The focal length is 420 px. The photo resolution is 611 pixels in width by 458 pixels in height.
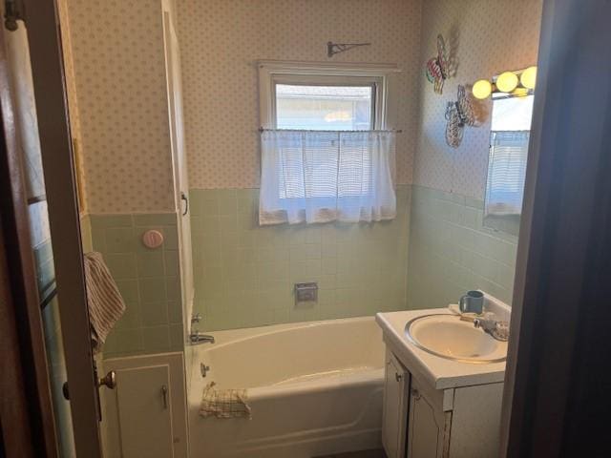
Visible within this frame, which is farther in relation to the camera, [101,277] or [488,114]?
[488,114]

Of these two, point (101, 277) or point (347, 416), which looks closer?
point (101, 277)

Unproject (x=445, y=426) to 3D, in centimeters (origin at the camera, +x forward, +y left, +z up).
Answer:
(153, -51, -73)

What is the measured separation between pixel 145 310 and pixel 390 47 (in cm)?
223

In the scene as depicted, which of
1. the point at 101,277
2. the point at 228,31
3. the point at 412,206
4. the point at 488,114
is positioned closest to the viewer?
the point at 101,277

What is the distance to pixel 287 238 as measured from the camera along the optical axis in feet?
9.45

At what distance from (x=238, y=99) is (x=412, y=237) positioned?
5.07 feet

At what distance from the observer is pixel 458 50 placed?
2.37m

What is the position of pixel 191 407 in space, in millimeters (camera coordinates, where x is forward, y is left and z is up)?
(2076, 570, -894)

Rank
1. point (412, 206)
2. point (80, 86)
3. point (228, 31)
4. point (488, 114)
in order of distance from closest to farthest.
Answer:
point (80, 86)
point (488, 114)
point (228, 31)
point (412, 206)

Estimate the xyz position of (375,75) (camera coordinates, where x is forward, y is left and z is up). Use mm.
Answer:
(2820, -476, 1039)

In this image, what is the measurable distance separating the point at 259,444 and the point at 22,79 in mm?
2023

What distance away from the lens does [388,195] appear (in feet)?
9.59

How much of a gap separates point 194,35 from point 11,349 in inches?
92.1

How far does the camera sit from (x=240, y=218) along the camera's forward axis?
2787mm

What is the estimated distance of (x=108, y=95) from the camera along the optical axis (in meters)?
1.64

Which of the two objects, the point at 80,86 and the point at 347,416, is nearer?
the point at 80,86

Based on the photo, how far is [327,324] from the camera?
9.80 ft

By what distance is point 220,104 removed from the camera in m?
2.62

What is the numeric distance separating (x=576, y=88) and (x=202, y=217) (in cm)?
247

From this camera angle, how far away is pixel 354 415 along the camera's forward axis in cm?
229

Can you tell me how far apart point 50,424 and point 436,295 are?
2.40 meters

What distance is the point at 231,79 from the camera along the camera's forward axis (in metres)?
2.60
